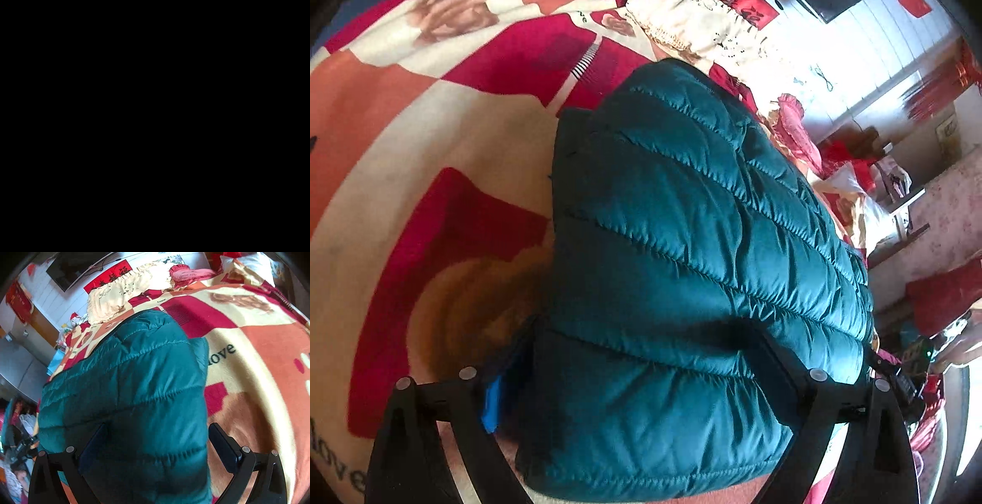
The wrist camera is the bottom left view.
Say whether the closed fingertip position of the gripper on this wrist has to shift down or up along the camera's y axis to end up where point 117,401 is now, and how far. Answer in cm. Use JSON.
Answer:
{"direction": "up", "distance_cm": 2.6}

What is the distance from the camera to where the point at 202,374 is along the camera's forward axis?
0.356 feet

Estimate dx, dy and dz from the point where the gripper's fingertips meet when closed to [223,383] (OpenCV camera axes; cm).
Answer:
(9.4, -4.4, 1.9)

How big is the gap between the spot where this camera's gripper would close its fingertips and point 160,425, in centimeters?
4.7

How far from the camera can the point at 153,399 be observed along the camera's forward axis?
9.3 cm

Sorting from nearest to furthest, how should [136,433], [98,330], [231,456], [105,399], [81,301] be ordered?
1. [231,456]
2. [136,433]
3. [105,399]
4. [98,330]
5. [81,301]

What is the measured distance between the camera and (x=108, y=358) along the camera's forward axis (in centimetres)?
13.1

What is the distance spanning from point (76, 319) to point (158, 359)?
4.385ft

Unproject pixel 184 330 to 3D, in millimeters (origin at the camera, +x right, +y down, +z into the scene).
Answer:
(65, -135, 242)

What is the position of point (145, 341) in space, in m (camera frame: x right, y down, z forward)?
(-0.011, -0.051, 0.119)

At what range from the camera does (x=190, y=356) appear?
0.108m

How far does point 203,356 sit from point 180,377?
6.3cm

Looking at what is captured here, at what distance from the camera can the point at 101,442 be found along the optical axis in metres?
0.090

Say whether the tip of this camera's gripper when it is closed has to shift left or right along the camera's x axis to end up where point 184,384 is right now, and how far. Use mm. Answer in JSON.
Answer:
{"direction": "right", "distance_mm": 22}

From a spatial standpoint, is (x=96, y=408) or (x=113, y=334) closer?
(x=96, y=408)

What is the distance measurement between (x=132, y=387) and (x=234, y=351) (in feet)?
0.527

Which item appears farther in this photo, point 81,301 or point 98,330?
point 81,301

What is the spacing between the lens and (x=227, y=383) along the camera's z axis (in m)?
0.146

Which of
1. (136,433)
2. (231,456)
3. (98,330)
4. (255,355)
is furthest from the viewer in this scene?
(98,330)

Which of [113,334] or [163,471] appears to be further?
[113,334]

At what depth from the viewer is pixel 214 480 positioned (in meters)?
0.092

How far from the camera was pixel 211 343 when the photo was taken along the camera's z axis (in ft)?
0.612

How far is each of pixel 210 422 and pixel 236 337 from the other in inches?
6.23

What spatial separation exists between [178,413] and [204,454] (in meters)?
0.039

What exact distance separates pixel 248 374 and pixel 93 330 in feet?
2.932

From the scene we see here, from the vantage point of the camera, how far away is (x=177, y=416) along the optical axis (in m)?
0.084

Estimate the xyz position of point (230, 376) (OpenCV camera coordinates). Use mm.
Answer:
(107, -19, 148)
